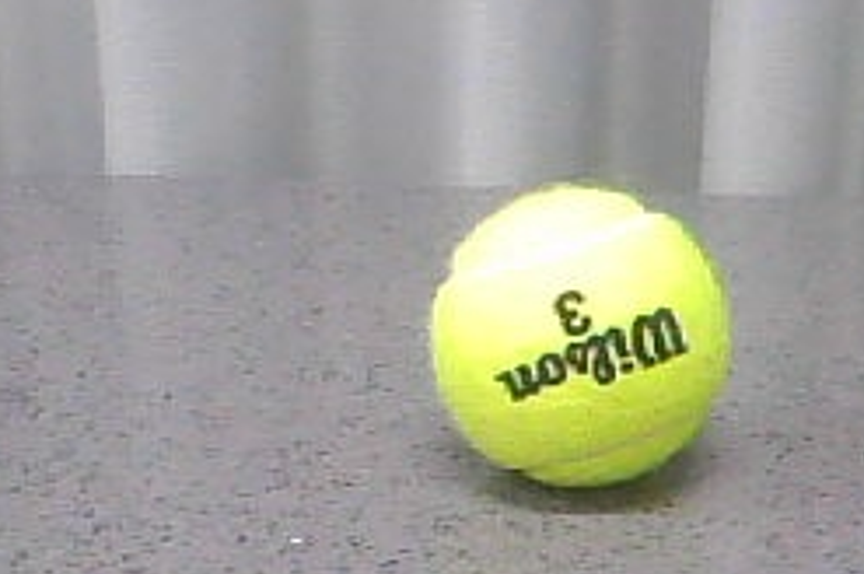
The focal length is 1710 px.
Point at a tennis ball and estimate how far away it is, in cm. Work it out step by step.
Position in the image: (582, 327)
Endpoints: (514, 467), (643, 207)
Span in pixels = √((643 - 514)² + (467 - 207)²) = 290 px
Actual span ≈ 6.4 cm
Distance = focal length · actual span / span in pixels = 1710 · 6.4 / 290 = 37.7 cm
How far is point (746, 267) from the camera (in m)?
0.57
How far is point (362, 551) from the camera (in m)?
0.36
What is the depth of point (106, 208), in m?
0.63
